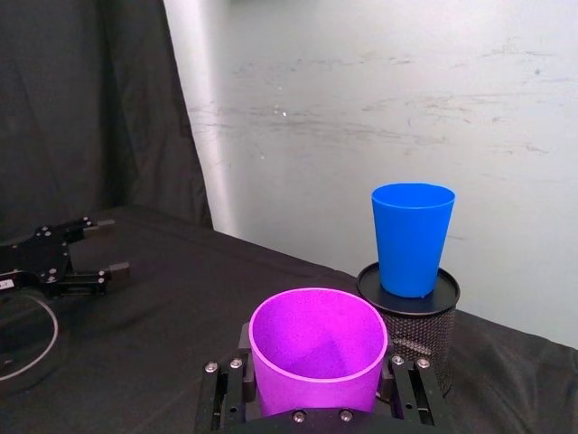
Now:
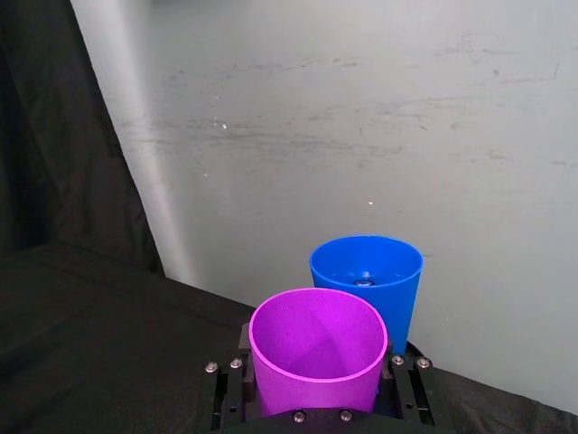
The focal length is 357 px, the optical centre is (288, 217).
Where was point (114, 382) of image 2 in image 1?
[198, 302]
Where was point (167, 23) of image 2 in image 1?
[241, 21]
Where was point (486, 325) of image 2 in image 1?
[513, 306]
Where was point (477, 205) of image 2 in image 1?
[511, 193]
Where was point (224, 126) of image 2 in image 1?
[284, 113]
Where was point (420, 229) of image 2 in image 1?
[457, 213]
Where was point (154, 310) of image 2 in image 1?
[225, 257]
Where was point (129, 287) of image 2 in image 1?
[201, 240]
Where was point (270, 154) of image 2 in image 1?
[324, 140]
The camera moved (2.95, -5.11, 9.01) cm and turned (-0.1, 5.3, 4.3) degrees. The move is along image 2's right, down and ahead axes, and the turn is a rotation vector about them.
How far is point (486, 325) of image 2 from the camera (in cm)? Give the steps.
Match in image 1: (513, 306)
Lens distortion: small
Corrected for the turn = (513, 306) rotated by (0.1, -5.3, -4.3) degrees = (475, 286)
Parallax in y = 286 - 325 = -39 px
Pixels from centre = 286 - 217 = 69 px
Depth = (focal length × move down - pixels from centre × move ahead) / parallax = (357 × (-5.11) - 69 × 9.01) / (-39) = (-1824.27 - 621.69) / (-39) = -2445.96 / (-39) = 62.7 cm
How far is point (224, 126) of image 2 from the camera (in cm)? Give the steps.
Match in image 1: (284, 113)
Lens distortion: small
Corrected for the turn = (284, 113) rotated by (0.1, -5.3, -4.3) degrees = (243, 114)
Parallax in x = 243 - 224 = 19 px
Pixels from centre = 243 - 288 = -45 px
Depth = (focal length × move right - pixels from centre × move ahead) / parallax = (357 × 2.95 - (-45) × 9.01) / 19 = (1053.15 - (-405.45)) / 19 = 1458.6 / 19 = 76.8 cm
